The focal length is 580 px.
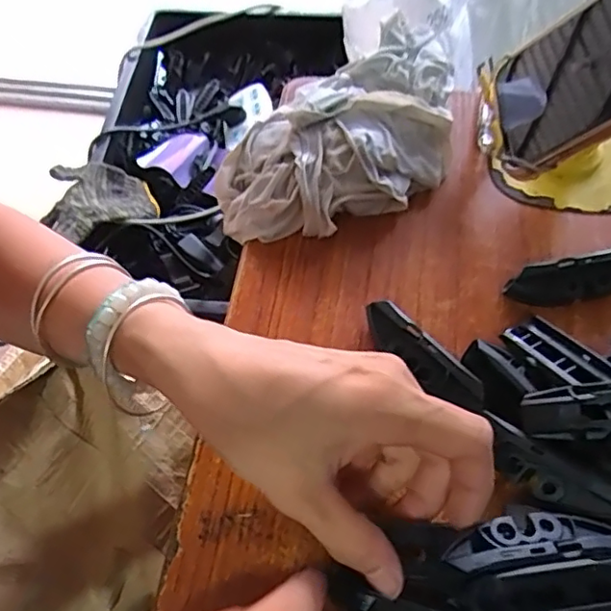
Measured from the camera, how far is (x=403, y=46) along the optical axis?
37.6cm

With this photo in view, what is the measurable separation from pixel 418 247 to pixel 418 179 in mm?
42

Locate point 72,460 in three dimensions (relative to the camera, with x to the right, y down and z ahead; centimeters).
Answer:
(-19.4, 12.9, 46.0)

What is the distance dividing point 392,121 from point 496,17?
414mm

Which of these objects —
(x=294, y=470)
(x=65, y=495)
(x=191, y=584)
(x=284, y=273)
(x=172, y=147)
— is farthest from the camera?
(x=172, y=147)

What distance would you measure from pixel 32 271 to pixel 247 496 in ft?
0.509

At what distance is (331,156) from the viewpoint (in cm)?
33.2

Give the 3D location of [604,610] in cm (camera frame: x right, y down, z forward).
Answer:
(10.2, 10.5, 19.6)

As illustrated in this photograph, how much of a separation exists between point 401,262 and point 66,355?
18.6 cm

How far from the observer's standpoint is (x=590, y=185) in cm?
36.2

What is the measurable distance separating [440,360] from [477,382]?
1.9 cm

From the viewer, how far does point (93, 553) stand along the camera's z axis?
47.8 centimetres

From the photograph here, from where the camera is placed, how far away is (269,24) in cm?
96.5

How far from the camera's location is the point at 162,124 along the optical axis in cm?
89.8

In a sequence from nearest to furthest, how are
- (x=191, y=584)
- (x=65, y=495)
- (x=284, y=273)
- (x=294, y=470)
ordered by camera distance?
(x=294, y=470), (x=191, y=584), (x=284, y=273), (x=65, y=495)

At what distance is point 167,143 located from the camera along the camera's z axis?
2.815ft

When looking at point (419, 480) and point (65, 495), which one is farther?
point (65, 495)

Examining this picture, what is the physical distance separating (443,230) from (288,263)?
0.091 meters

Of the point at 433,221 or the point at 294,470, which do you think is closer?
the point at 294,470

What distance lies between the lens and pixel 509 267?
330mm

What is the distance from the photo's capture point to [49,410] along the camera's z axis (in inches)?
17.07

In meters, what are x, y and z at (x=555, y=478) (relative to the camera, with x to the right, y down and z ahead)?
(0.100, 0.071, 0.235)
